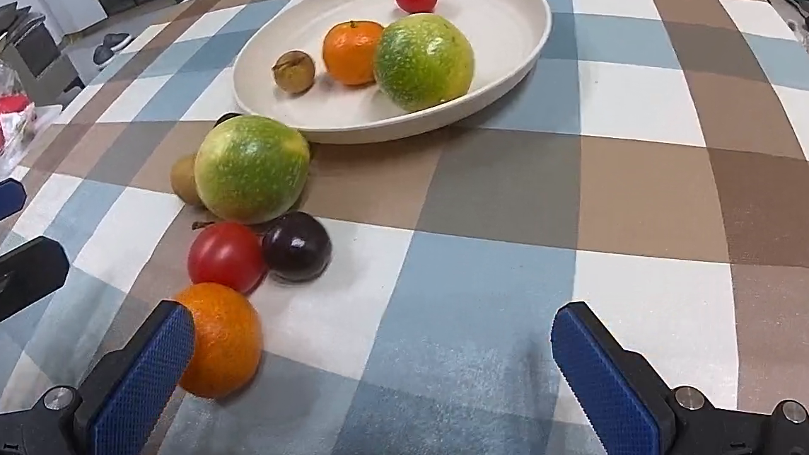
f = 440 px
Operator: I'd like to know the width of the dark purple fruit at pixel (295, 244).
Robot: 2.9 centimetres
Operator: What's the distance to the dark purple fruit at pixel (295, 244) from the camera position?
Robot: 17.8 centimetres
